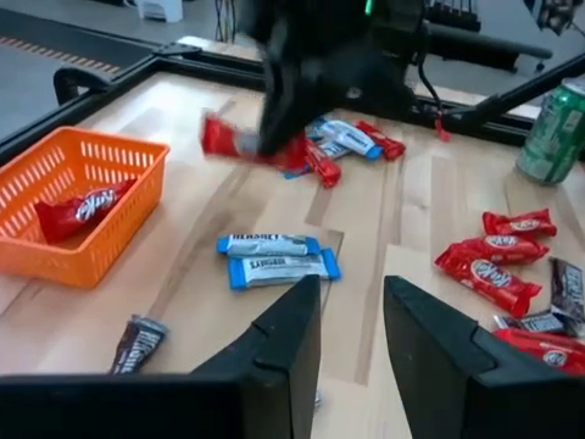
Would the jaws have to travel up or down in the wrist-cam image to be aimed directly at the dark brown candy bar seen at (567, 304)?
(A) up
(B) down
Answer: (B) down
What lateral correction lines the TCP up with the dark brown candy bar seen at (567, 304)?
(A) 214 millimeters left
(B) 214 millimeters right
Answer: (B) 214 millimeters right
How far ahead along the tool axis is the dark brown candy bar seen at (567, 304) from the TCP?
(A) 212 millimeters
(B) 825 millimeters
(C) 418 millimeters
Answer: (A) 212 millimeters
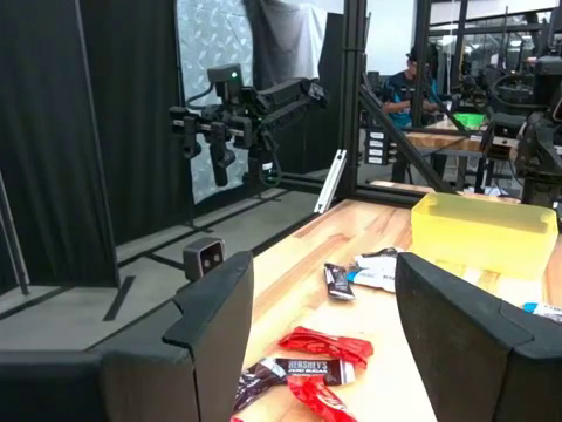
Would the jaws have to travel up or down in the wrist-cam image to be aimed directly at the red wrapper seen at (312, 392)?
(A) up
(B) down
Answer: (B) down
How far ahead along the tool axis is the red wrapper seen at (312, 392) from the TCP?
(A) 132 millimeters
(B) 79 millimeters
Answer: (A) 132 millimeters
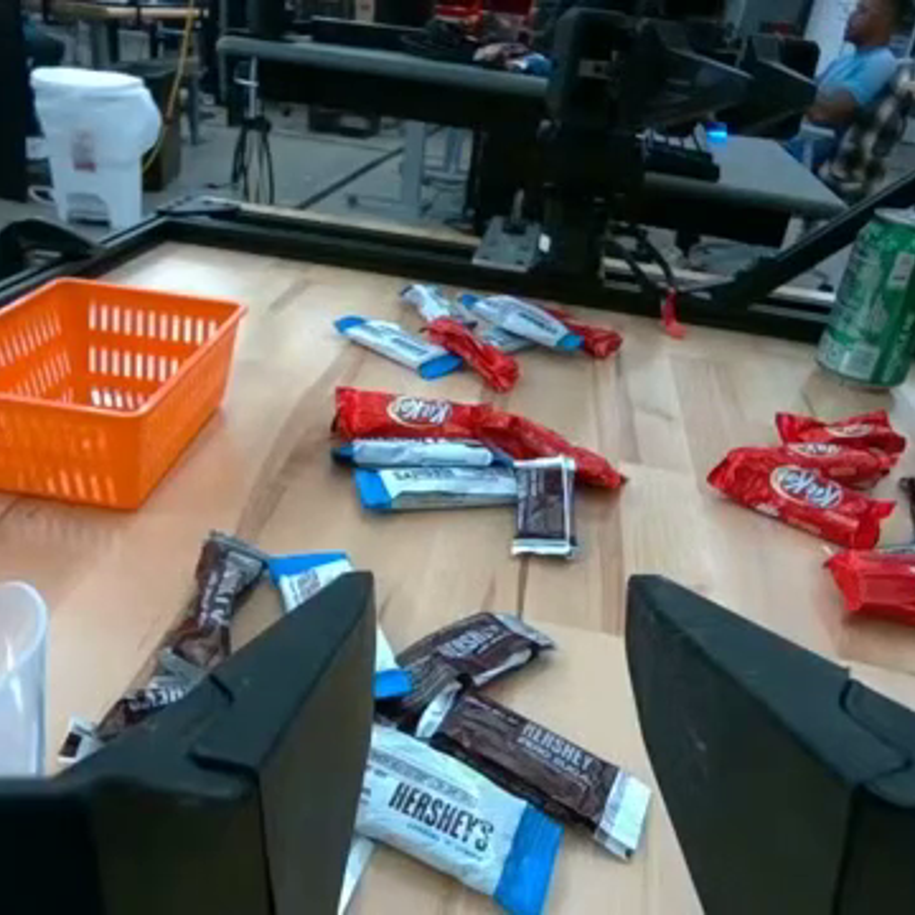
Would the jaws have to travel up or down in the wrist-cam image to be aimed directly at the dark brown candy bar seen at (532, 761)?
(A) down
(B) up
Answer: (A) down
How far ahead along the tool axis is the dark brown candy bar seen at (532, 761) from the TCP?
(A) 119 millimeters
(B) 226 millimeters
(C) 428 millimeters
Answer: (A) 119 millimeters
